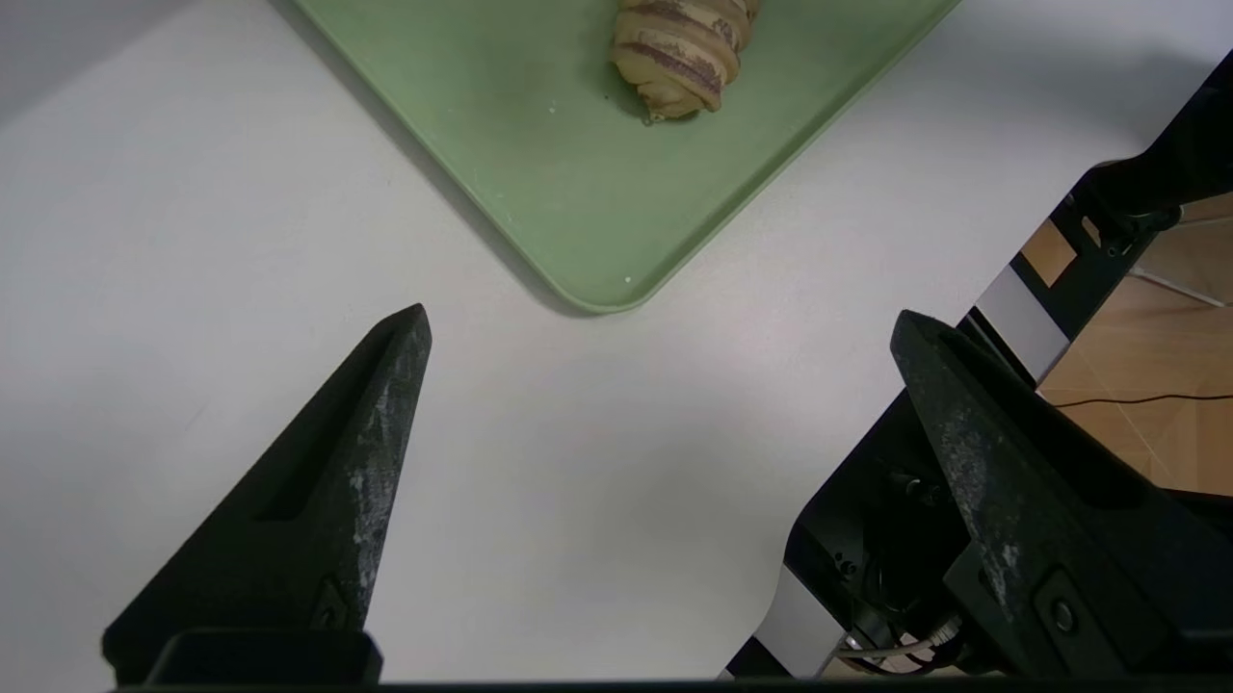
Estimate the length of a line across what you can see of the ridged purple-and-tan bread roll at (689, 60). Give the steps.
True size: about 6.1 cm
Edges: (611, 60), (739, 60)
Apparent size = 739 - 611 = 128 px
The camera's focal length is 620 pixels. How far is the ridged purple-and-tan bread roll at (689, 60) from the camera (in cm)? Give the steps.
Depth = focal length * true size / apparent size = 620 * 6.1 / 128 = 29.5 cm
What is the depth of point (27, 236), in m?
0.243
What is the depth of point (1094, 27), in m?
0.406
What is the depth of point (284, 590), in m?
0.065
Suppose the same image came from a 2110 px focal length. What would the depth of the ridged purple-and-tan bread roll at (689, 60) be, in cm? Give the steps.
Depth = focal length * true size / apparent size = 2110 * 6.1 / 128 = 100.6 cm
